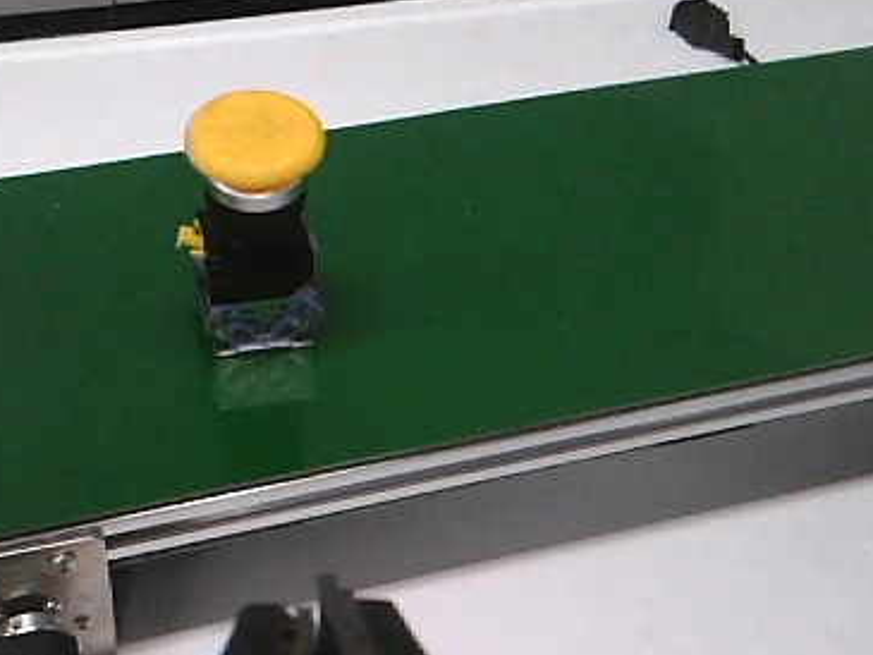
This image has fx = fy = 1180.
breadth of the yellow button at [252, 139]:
3.7 cm
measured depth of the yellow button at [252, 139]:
32.3 cm
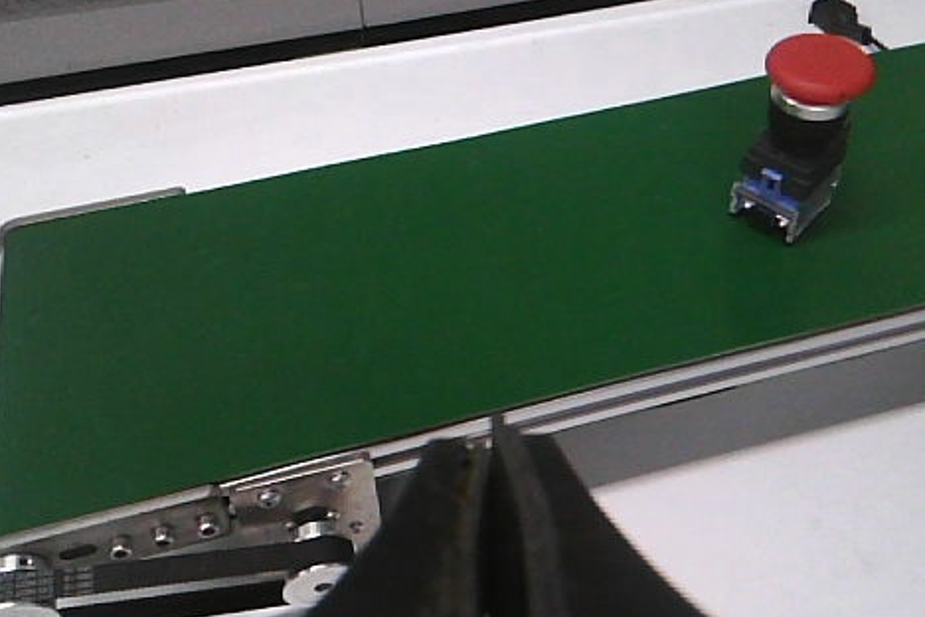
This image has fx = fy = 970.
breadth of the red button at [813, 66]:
3.7 cm
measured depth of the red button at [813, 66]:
35.6 cm
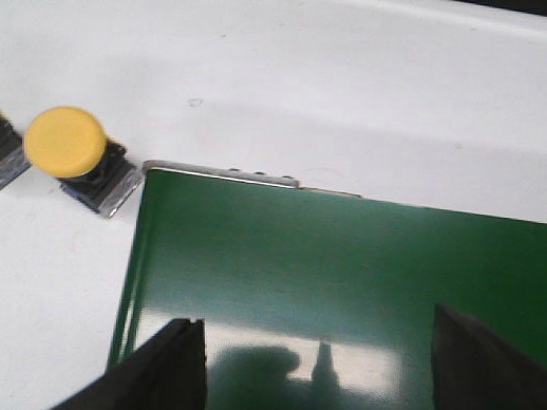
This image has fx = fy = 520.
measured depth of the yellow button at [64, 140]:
26.4 cm
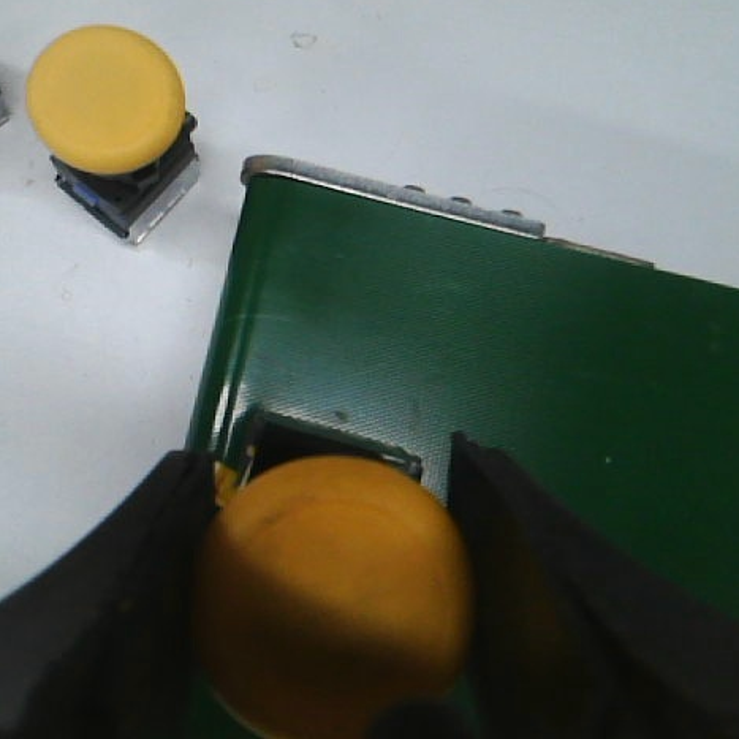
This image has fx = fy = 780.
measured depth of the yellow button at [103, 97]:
19.8 cm
